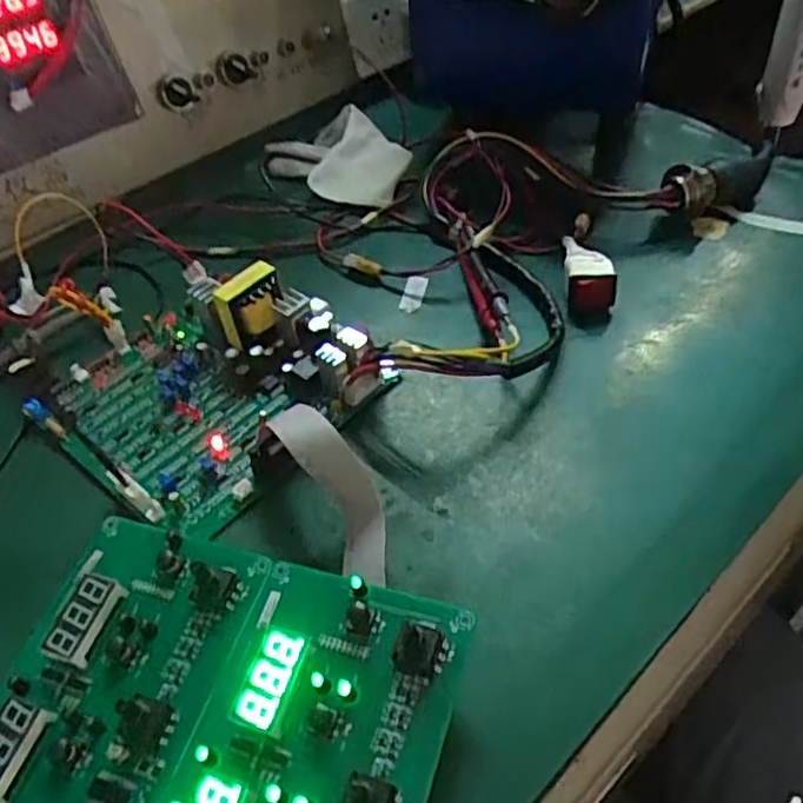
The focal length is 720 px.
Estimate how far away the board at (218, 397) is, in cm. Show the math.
Endpoints: (101, 487), (325, 300)
Physical size: about 18.8 cm
Size in the image = sqrt((325 - 101)^2 + (487 - 300)^2) = 292 px
Depth = focal length * physical size / size in the image = 720 * 18.8 / 292 = 46.4 cm
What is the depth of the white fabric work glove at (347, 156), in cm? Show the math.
Endpoints: (266, 144), (391, 202)
Physical size: about 12.4 cm
Size in the image = sqrt((391 - 266)^2 + (202 - 144)^2) = 138 px
Depth = focal length * physical size / size in the image = 720 * 12.4 / 138 = 64.7 cm
